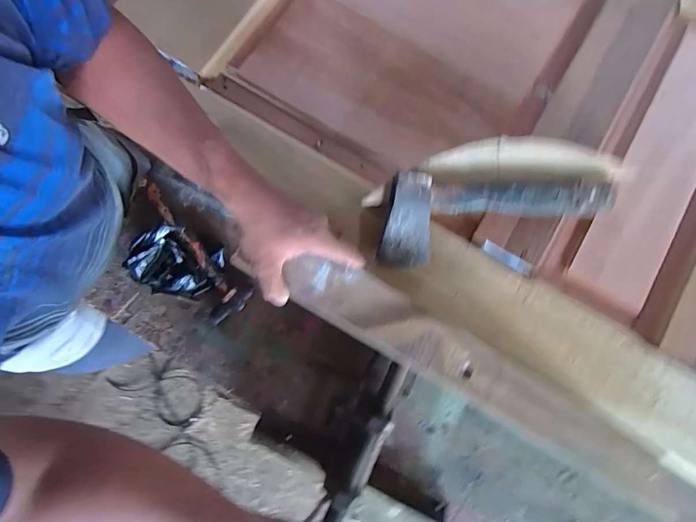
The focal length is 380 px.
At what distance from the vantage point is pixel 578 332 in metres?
0.510

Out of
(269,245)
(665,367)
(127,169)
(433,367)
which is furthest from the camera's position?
(127,169)

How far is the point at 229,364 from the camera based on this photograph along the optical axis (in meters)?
0.586

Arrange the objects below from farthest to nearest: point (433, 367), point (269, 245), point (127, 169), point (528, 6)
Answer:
point (528, 6) → point (127, 169) → point (433, 367) → point (269, 245)

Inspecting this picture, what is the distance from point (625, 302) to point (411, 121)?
403mm

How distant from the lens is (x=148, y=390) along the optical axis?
1.396 m

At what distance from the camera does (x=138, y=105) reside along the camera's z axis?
371 millimetres

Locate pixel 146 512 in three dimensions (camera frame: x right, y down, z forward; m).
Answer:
(-0.220, 0.275, 0.417)

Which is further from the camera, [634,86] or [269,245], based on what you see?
[634,86]

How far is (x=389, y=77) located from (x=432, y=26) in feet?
0.413

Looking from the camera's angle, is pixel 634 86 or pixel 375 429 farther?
pixel 634 86

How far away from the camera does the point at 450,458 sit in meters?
0.565

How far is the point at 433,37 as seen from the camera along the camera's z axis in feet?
2.028

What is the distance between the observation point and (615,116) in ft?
1.978

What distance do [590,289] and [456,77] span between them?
0.378m

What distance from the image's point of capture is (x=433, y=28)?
24.57 inches

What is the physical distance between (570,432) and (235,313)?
487 mm

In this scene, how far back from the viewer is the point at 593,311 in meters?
0.528

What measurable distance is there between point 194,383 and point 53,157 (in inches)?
50.25

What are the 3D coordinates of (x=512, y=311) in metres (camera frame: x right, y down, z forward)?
(0.221, 0.068, 0.510)

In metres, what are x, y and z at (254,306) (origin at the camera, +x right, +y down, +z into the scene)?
(-0.147, 0.071, 0.598)

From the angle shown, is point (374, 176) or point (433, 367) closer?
point (433, 367)

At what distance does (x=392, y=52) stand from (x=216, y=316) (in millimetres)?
498
